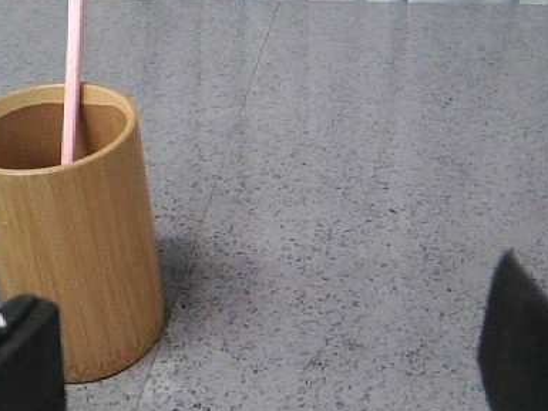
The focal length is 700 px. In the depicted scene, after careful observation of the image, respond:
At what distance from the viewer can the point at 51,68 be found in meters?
0.640

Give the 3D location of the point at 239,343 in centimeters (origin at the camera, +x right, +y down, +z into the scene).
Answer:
(-1.8, 7.3, 38.2)

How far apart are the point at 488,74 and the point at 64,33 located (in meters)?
0.417

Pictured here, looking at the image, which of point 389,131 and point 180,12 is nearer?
point 389,131

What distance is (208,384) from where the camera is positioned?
0.361m

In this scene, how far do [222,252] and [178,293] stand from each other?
0.043 meters

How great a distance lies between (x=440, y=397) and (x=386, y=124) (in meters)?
0.252

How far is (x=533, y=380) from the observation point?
99 mm

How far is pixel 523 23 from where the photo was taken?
0.692 m

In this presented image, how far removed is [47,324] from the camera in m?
0.110

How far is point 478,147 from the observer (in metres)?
0.523

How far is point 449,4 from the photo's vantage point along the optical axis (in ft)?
2.416

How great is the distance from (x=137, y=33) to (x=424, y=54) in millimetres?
286

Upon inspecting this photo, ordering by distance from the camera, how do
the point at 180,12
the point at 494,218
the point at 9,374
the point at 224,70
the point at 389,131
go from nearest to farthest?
the point at 9,374
the point at 494,218
the point at 389,131
the point at 224,70
the point at 180,12

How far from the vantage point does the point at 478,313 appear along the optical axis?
0.395 metres

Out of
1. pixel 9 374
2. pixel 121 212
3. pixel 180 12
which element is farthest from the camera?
pixel 180 12

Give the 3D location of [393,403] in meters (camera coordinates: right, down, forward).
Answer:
(0.058, 0.095, 0.352)

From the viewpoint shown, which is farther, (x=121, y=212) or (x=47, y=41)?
(x=47, y=41)

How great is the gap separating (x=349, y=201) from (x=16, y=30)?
0.435m

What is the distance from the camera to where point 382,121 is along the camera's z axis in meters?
0.555

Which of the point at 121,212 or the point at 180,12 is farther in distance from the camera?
the point at 180,12

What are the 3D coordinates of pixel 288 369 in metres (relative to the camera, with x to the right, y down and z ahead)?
(0.007, 0.083, 0.368)

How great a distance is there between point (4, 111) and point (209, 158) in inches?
7.91
